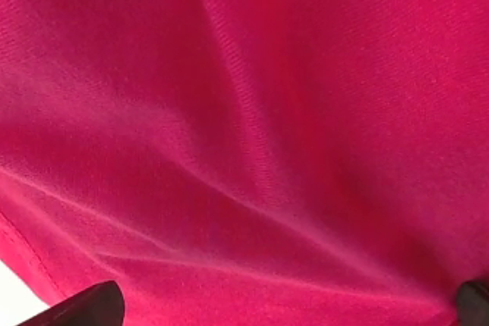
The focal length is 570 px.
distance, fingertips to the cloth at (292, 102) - 2.4 inches
